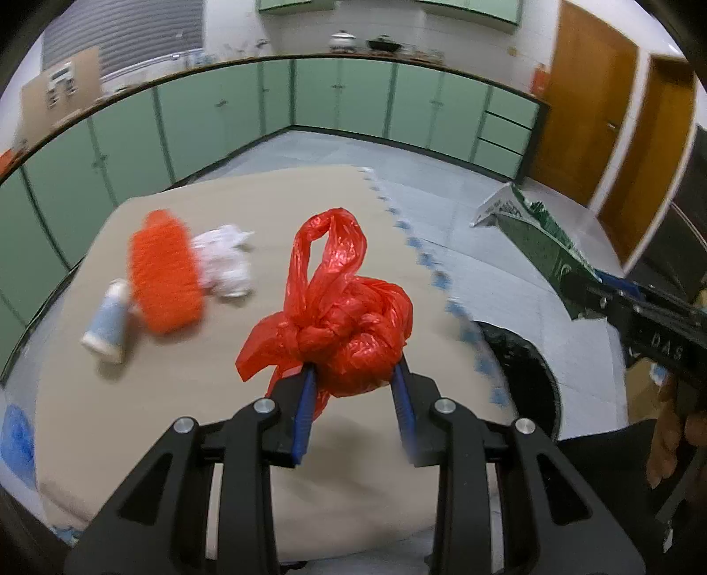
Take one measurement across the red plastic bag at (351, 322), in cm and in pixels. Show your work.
True size ≈ 5.2 cm
Edges: (286, 292), (402, 347)
Size in pixels = √((402 - 286)² + (347 - 292)²) = 128 px
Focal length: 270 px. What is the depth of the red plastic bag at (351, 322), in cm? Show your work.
Depth = focal length · true size / size in pixels = 270 · 5.2 / 128 = 11.0 cm
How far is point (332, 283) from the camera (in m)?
0.109
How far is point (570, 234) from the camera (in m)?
1.455
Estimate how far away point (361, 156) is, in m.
1.822
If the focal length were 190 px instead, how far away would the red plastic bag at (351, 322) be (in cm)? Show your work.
Depth = focal length · true size / size in pixels = 190 · 5.2 / 128 = 7.7 cm
